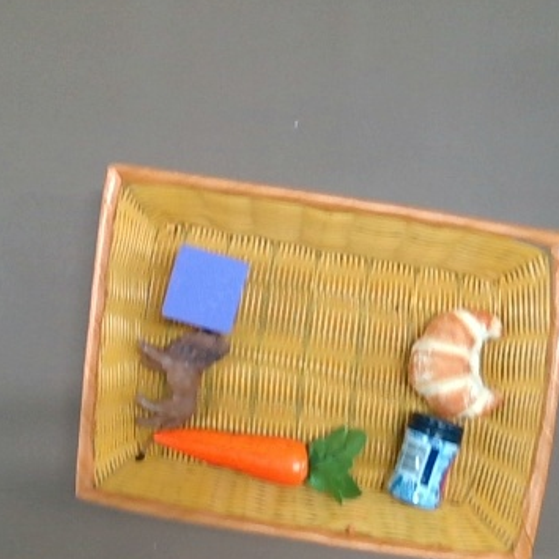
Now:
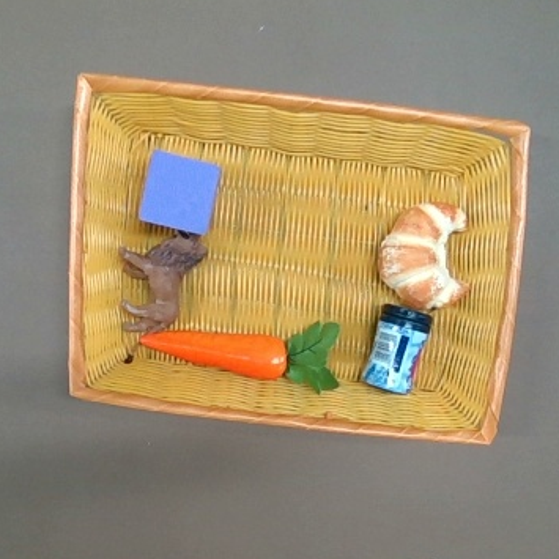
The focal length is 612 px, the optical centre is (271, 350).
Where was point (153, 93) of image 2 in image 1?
[184, 187]
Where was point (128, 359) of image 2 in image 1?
[139, 456]
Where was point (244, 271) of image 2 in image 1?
[267, 368]
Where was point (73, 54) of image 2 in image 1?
[103, 140]
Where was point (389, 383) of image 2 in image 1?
[417, 497]
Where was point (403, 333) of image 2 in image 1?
[433, 444]
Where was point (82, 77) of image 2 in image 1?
[112, 168]
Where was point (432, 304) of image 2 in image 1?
[464, 414]
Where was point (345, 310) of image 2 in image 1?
[371, 414]
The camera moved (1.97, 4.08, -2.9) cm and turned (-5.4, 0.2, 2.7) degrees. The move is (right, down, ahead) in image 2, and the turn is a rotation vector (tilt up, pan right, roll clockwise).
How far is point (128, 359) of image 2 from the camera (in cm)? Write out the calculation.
Same point in image 1: (139, 456)
Lens distortion: small
Without the rotation = (139, 456) rotated by (5.4, -0.2, -2.7) degrees = (142, 403)
Shift in y = 403 - 359 = 44 px
Pixels from centre = 403 - 350 = 53 px
Depth = (focal length * move down - pixels from centre * move ahead) / shift = (612 * 4.08 - 53 * (-2.9)) / 44 = (2496.96 - (-153.7)) / 44 = 2650.66 / 44 = 60.2 cm
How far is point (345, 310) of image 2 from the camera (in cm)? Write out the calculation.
Same point in image 1: (371, 414)
Lens distortion: small
Without the rotation = (371, 414) rotated by (5.4, -0.2, -2.7) degrees = (370, 351)
Shift in y = 351 - 310 = 41 px
Pixels from centre = 351 - 350 = 1 px
Depth = (focal length * move down - pixels from centre * move ahead) / shift = (612 * 4.08 - 1 * (-2.9)) / 41 = (2496.96 - (-2.9)) / 41 = 2499.86 / 41 = 61.0 cm
